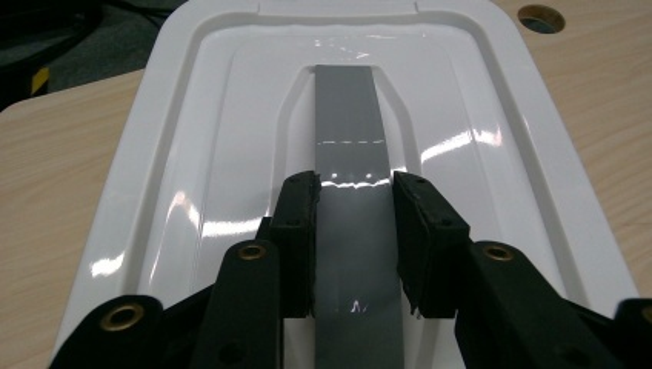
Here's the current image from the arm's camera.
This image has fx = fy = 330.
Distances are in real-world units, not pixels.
Based on this photo, what's the distance between point (42, 82) and point (99, 45)?
About 9.4 inches.
Estimate the camera's range to point (105, 100).
Maybe 12.1 inches.
What's the depth of point (51, 337) in this frame?
About 8.4 inches from the camera.
what depth is point (600, 128) at
I'd say 11.5 inches.
How distant is point (51, 337) from point (611, 120)?
approx 18.4 inches
What distance separates point (528, 274) from the camera?
2.5 inches from the camera.
How far into the scene is point (42, 82), counting from the camera?
Depth: 46.0 inches.
Guess how far point (611, 120) is from the lens.
The camera is 11.7 inches from point (611, 120).
